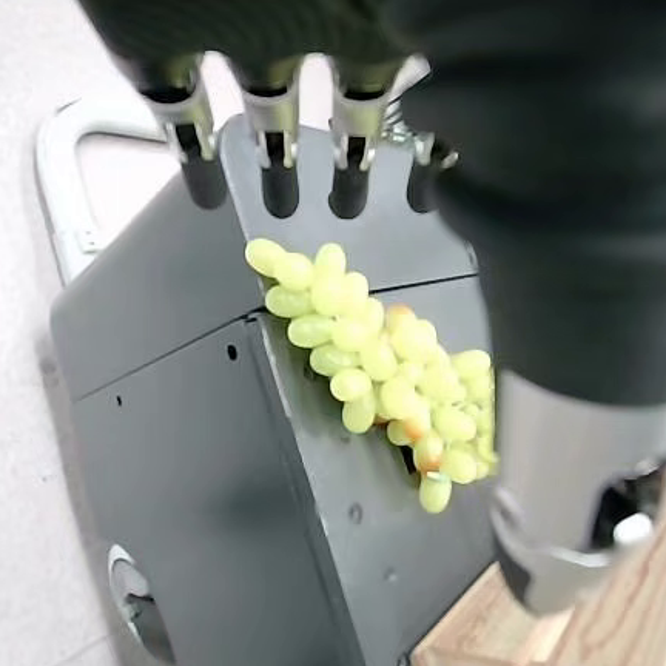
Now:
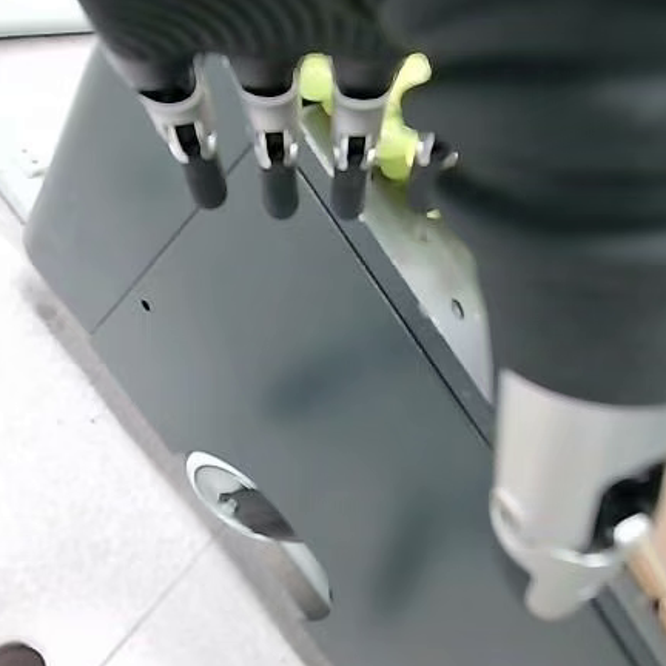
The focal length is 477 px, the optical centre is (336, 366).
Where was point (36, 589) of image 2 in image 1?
out of view
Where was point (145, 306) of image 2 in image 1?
[119, 401]
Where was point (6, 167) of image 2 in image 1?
[68, 239]
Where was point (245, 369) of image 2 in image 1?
[176, 492]
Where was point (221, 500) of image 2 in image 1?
[126, 599]
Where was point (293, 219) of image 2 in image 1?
[240, 392]
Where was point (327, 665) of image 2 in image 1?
out of view
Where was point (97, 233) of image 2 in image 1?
[103, 330]
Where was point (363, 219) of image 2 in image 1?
[290, 417]
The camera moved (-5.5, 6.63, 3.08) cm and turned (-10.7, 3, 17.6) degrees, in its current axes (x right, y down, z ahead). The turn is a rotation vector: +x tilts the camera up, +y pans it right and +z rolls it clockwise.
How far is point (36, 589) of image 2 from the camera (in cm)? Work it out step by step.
Same point in image 1: out of view, so can't triangulate
Depth: about 46.7 cm
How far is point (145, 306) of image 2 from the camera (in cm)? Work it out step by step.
Same point in image 1: (119, 401)
Lens distortion: small
Without the rotation = (119, 401) rotated by (10.7, -3, -17.6) degrees = (98, 382)
Shift in y = 382 - 306 = 76 px
Pixels from centre = 382 - 366 = 16 px
Depth = (focal length * move down - pixels from centre * move ahead) / shift = (477 * 6.63 - 16 * 3.08) / 76 = (3162.51 - 49.28) / 76 = 3113.23 / 76 = 41.0 cm
